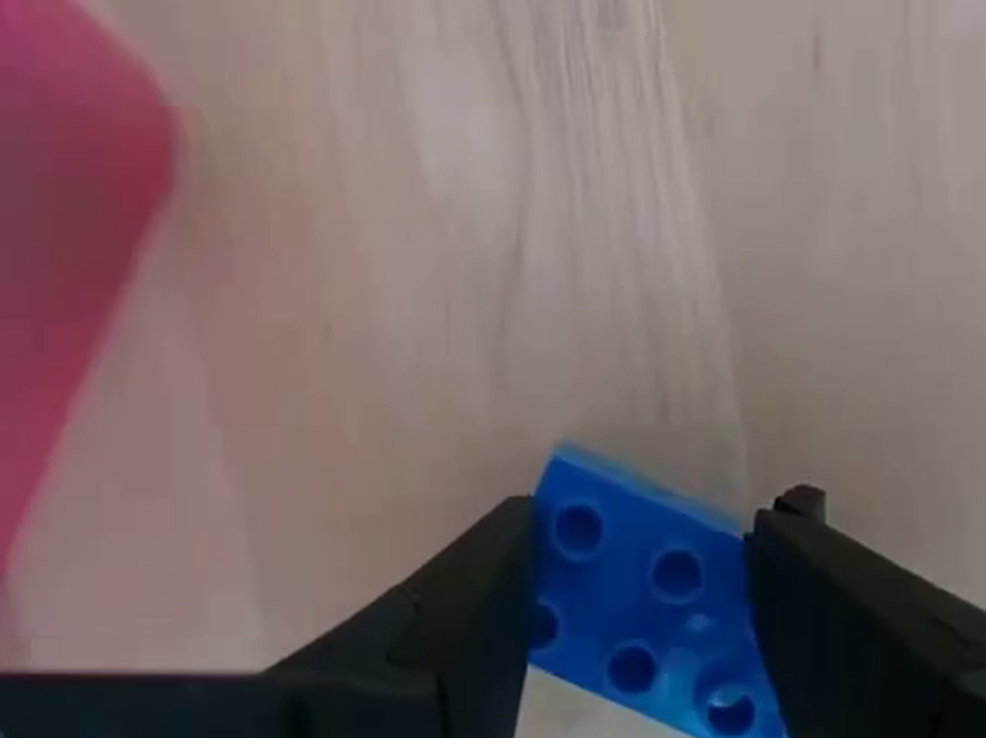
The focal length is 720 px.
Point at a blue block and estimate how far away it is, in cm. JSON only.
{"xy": [643, 621], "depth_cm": 10.5}
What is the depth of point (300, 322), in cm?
11.8
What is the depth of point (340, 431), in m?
0.12
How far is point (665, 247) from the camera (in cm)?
11.5
